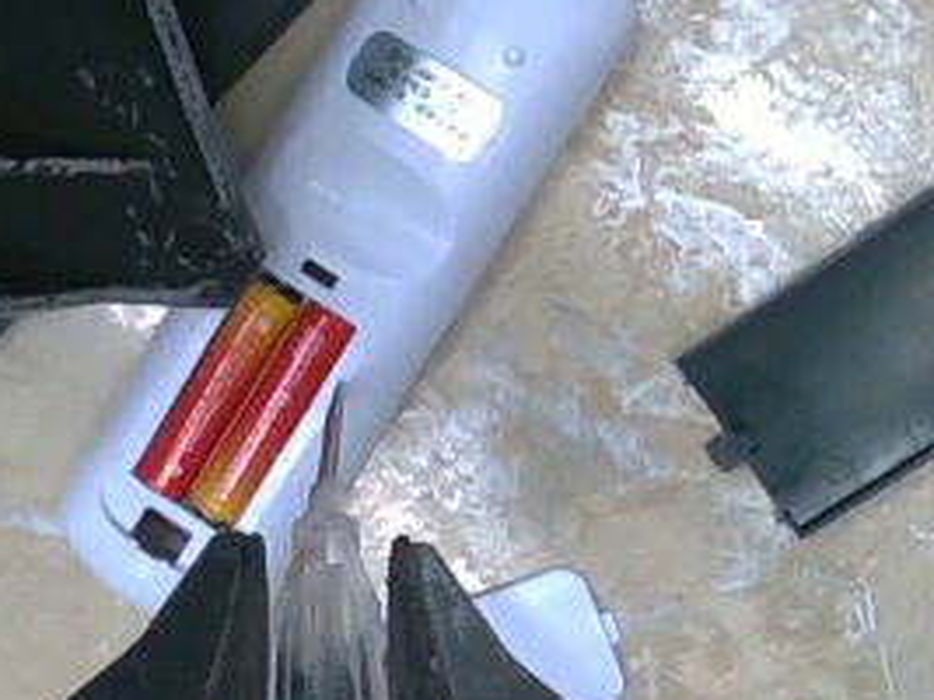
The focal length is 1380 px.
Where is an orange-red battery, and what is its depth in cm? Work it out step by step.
Position in the image: (313, 344)
Endpoints: (206, 518), (332, 316)
Apparent size = √((332 - 206)² + (518 - 316)²) = 238 px
True size ≈ 4.3 cm
Depth = focal length × true size / apparent size = 1380 × 4.3 / 238 = 24.9 cm
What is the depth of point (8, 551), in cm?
28.0
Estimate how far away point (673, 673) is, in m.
0.26
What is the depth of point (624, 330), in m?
0.25
